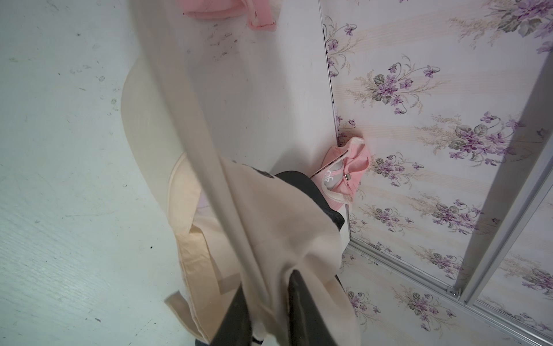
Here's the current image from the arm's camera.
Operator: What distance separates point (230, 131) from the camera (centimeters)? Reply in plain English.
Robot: Seen from the camera, point (230, 131) lies at a depth of 32.5cm.
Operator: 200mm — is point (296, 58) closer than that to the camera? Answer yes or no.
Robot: no
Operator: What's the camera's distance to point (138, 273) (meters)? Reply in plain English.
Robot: The camera sees point (138, 273) at a depth of 0.274m.
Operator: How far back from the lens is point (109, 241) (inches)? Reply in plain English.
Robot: In camera coordinates, point (109, 241) has a depth of 9.5in.
